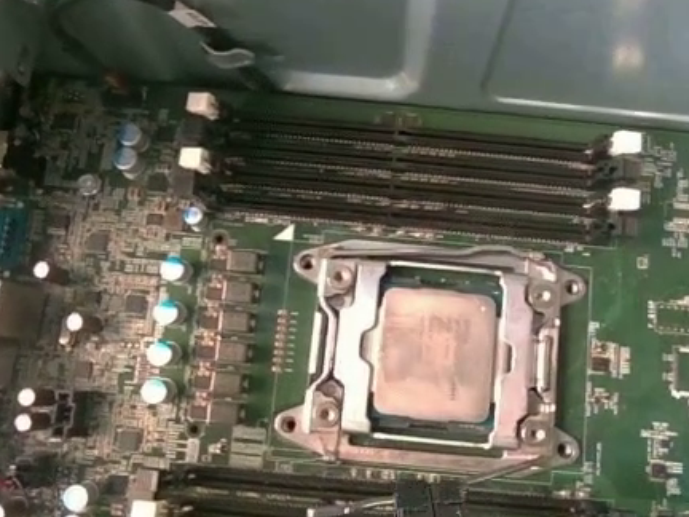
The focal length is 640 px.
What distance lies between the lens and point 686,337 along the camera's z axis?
0.214 meters

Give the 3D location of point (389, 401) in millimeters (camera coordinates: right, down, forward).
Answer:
(15, 47, 208)

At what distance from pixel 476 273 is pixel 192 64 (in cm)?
12.4

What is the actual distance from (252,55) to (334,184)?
0.051 metres

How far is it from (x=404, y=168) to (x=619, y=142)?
7.5 cm

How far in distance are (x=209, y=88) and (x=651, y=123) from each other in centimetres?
16.4

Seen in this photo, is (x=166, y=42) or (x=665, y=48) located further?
(x=166, y=42)

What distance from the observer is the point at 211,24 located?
198 millimetres

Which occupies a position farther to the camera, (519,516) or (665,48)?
(519,516)

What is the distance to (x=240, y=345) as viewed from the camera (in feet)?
0.703

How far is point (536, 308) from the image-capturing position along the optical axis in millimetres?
213

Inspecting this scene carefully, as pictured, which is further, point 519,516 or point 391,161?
point 391,161

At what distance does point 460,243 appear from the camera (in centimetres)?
22.4

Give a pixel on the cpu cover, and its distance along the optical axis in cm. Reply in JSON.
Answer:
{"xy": [533, 353], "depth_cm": 21.0}

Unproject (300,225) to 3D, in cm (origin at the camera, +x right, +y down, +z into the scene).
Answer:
(-1.5, -1.2, 22.8)

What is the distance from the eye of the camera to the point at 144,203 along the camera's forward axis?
9.13 inches

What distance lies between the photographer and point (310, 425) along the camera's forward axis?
0.210 meters

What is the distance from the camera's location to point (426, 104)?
9.27 inches
